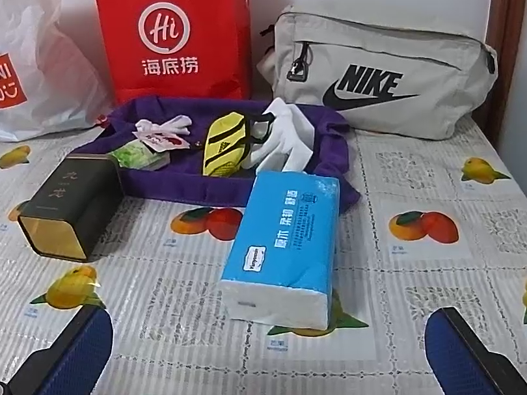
In camera depth, does carrying the blue tissue pack to the grey Nike bag at pixel column 378, row 75 take it farther from the lens or closer to the lens?
=> Farther.
Which direction, right or left, gets the blue tissue pack over to the grey Nike bag at pixel column 378, row 75?
=> Right.
On the screen, to get to the grey Nike bag at pixel column 378, row 75, which vertical direction does the blue tissue pack need to take?
=> Up.
Is the blue tissue pack thinner than 0.04 m in width?
=> No.
